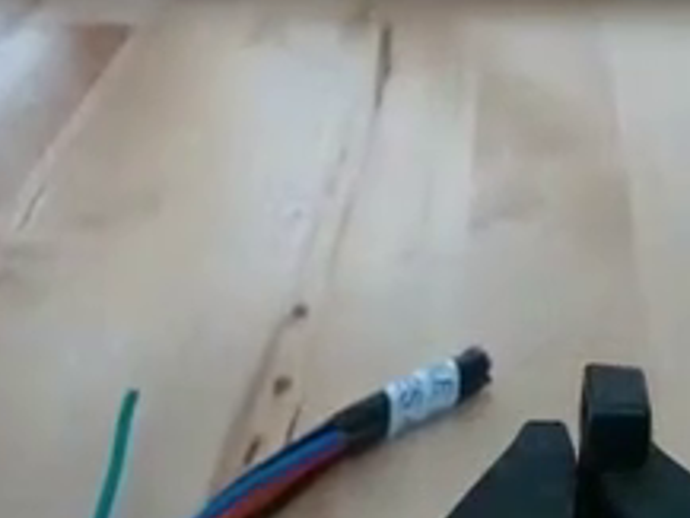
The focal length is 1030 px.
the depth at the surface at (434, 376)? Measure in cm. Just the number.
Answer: 23.2
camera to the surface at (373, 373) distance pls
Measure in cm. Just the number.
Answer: 24.1
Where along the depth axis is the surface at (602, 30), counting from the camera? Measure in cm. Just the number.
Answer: 38.7
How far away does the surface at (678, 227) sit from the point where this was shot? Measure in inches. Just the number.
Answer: 11.1
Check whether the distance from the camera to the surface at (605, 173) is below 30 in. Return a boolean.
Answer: True
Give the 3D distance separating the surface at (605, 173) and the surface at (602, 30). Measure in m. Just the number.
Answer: 0.103
